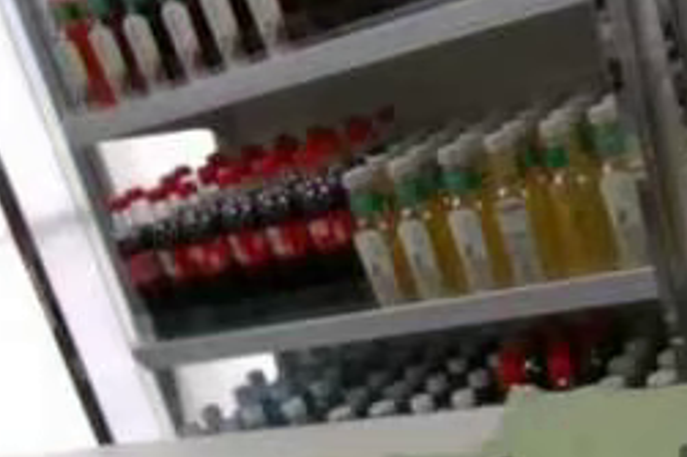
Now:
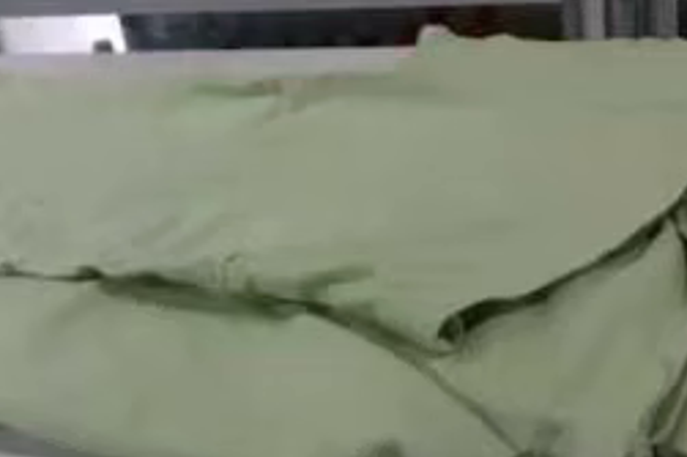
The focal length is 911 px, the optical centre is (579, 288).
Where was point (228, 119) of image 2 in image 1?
out of view
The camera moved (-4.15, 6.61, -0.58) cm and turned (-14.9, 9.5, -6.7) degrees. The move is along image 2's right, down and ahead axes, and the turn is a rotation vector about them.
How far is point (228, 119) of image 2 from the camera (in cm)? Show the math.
Match in image 1: out of view, so can't triangulate
Estimated depth ≈ 50.0 cm
